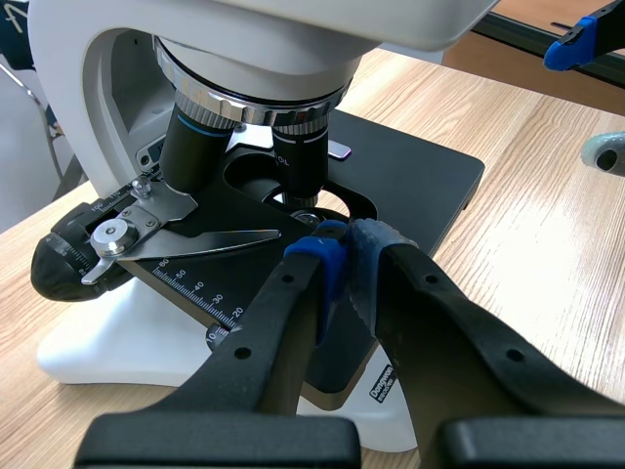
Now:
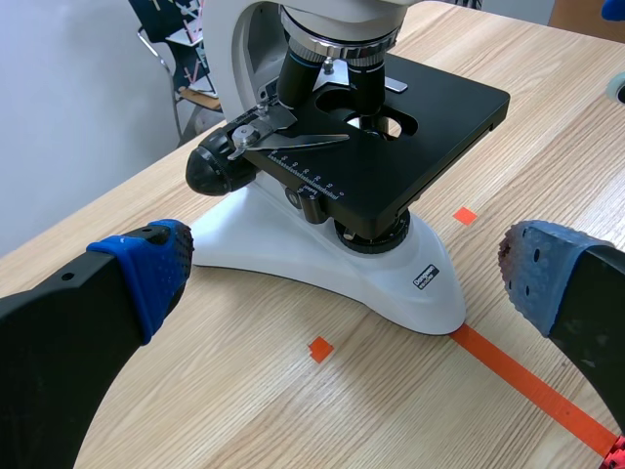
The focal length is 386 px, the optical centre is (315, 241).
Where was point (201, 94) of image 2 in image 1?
hidden
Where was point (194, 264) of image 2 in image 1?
[63, 382]
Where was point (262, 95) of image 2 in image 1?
[143, 161]
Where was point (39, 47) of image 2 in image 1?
out of view
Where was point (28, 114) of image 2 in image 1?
out of view
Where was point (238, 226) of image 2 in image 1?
[125, 327]
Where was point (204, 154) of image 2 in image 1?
[59, 247]
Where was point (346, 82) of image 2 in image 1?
[267, 145]
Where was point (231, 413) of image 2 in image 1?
out of view
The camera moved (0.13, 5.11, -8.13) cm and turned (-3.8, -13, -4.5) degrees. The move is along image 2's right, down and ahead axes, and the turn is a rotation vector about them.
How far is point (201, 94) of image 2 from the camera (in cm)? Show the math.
Match in image 1: hidden, so can't triangulate
Depth ≈ 123.5 cm
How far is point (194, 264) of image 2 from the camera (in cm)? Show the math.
Match in image 1: (63, 382)
Lens distortion: small
With the camera's turn undone = (63, 382) rotated by (3.8, 13, 4.5) degrees = (169, 326)
Parallax in y = 326 - 264 = 62 px
Pixels from centre = 326 - 241 = 85 px
Depth = (focal length · move down - pixels from centre · move ahead) / parallax = (386 · 5.11 - 85 · (-8.13)) / 62 = (1972.46 - (-691.05)) / 62 = 2663.51 / 62 = 43.0 cm
